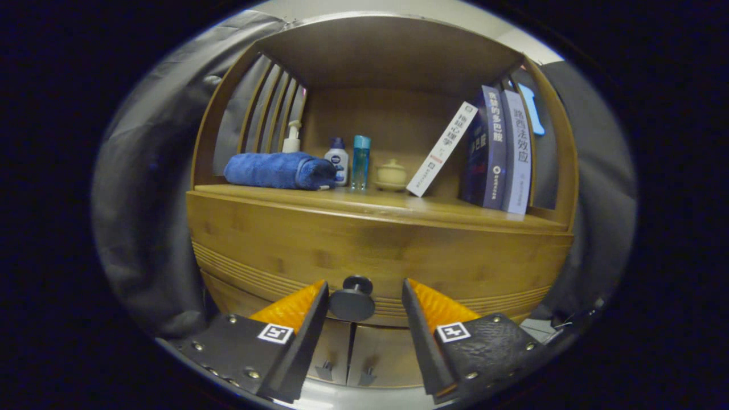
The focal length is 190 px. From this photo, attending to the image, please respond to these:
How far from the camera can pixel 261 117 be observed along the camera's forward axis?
31.0cm

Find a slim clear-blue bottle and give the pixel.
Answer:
[360, 162]

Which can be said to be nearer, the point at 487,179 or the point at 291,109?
the point at 487,179

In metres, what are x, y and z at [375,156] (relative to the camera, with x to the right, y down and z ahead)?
(0.016, -0.177, 0.499)

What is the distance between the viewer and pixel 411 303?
0.355 feet

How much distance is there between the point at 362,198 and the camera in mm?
220

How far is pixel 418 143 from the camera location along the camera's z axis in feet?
1.570

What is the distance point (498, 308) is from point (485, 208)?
0.170 m

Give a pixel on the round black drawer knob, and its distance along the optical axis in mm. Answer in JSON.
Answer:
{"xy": [352, 299], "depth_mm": 121}

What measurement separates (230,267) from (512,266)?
33.3 centimetres

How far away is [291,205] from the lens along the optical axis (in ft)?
0.557

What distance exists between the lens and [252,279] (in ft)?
0.571

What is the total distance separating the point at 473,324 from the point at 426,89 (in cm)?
61.5

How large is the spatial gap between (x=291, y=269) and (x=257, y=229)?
6.0 cm

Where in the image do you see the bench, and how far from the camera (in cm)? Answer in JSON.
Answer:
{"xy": [398, 206], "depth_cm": 17.4}

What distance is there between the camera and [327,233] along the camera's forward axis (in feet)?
0.534

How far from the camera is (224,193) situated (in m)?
0.181

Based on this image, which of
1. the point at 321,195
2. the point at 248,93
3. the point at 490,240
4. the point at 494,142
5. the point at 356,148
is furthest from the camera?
the point at 248,93

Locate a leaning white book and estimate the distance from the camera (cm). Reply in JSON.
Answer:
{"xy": [442, 149], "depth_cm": 30.7}

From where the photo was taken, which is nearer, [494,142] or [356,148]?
[494,142]

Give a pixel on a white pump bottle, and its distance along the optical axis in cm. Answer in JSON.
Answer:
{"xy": [291, 138], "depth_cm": 41.4}

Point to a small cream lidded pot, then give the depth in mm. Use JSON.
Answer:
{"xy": [391, 175], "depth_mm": 392}

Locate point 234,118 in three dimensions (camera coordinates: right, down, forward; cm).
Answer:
(-50.9, -40.8, 47.4)
